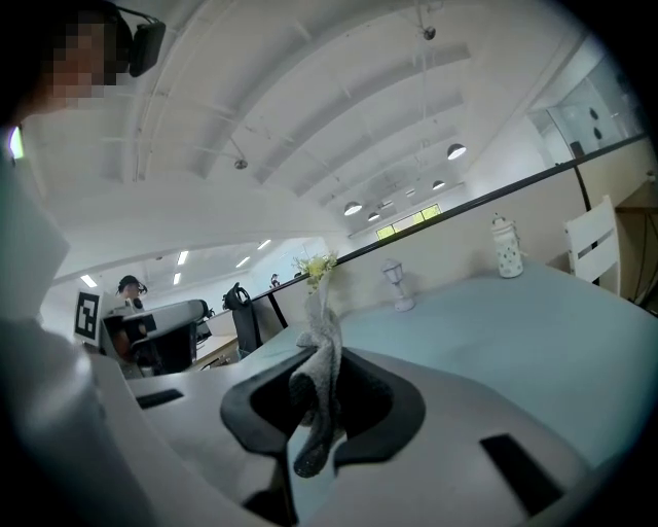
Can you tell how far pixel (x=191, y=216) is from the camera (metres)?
~2.06 meters
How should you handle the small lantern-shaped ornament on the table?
Grasp it gently around its body and keep it upright so it doesn't tip over or get damaged.
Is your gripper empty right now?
No, it's holding a grey cloth-like item.
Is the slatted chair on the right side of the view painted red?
No, the slatted chair on the right is white.
